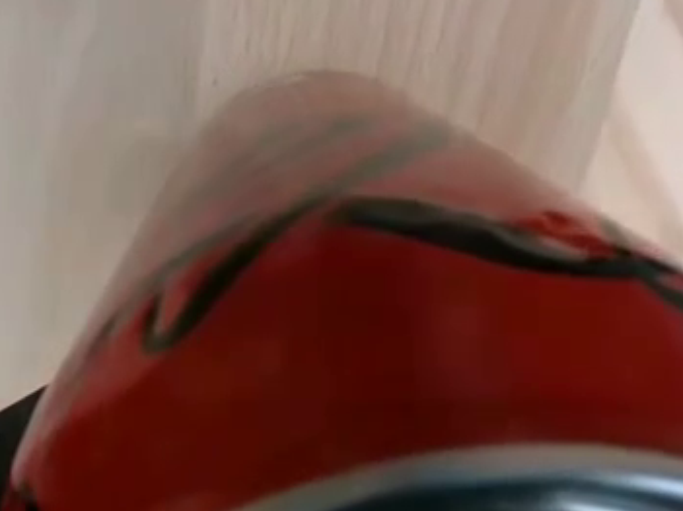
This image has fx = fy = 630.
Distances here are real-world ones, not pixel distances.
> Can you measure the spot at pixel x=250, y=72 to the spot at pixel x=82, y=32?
In the real scene, the spot at pixel x=250, y=72 and the spot at pixel x=82, y=32 are separated by 0.038 meters, point to point.
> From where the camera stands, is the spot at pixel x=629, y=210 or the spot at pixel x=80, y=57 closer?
When the spot at pixel x=629, y=210 and the spot at pixel x=80, y=57 are compared by distance to the camera, the closer is the spot at pixel x=80, y=57.
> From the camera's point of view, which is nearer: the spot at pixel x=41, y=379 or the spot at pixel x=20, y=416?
Comparing the spot at pixel x=41, y=379 and the spot at pixel x=20, y=416, the smaller distance from the camera belongs to the spot at pixel x=20, y=416.
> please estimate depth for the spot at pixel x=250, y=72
In camera coordinates, the spot at pixel x=250, y=72 has a depth of 0.138 meters.
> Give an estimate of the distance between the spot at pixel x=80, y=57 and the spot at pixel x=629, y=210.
The spot at pixel x=80, y=57 and the spot at pixel x=629, y=210 are 0.161 meters apart.
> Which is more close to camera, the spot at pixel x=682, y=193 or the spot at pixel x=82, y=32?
The spot at pixel x=682, y=193 and the spot at pixel x=82, y=32 differ in depth, and the closer of them is the spot at pixel x=82, y=32.
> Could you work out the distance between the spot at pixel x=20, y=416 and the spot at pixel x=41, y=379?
A string stretched from the spot at pixel x=20, y=416 to the spot at pixel x=41, y=379 would measure 0.096 meters.
